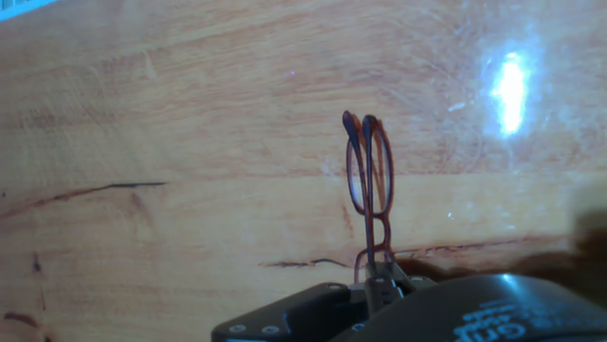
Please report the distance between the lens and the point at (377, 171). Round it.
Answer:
approx. 25 centimeters
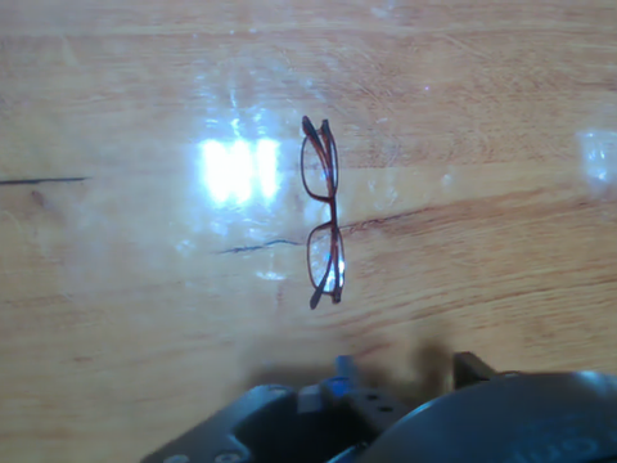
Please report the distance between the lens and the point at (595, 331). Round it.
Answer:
approx. 45 centimeters
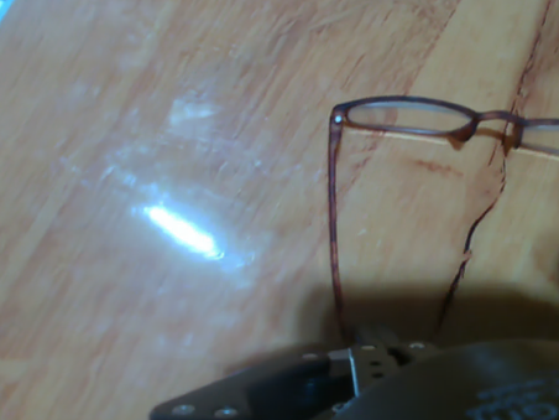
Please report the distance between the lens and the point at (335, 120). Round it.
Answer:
approx. 24 centimeters
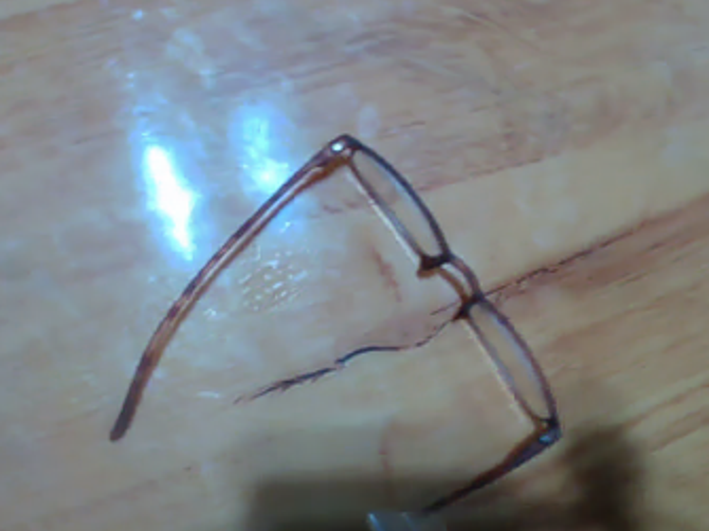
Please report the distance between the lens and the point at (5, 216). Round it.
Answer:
approx. 35 centimeters
